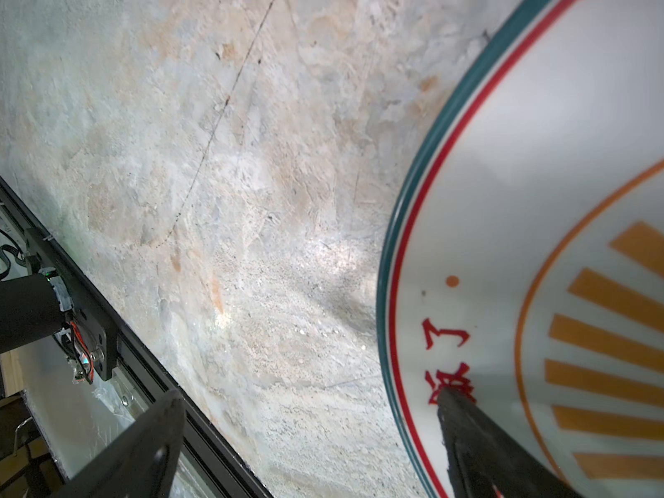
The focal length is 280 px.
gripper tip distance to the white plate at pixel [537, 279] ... 0.08 m
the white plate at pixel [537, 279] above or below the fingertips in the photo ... above
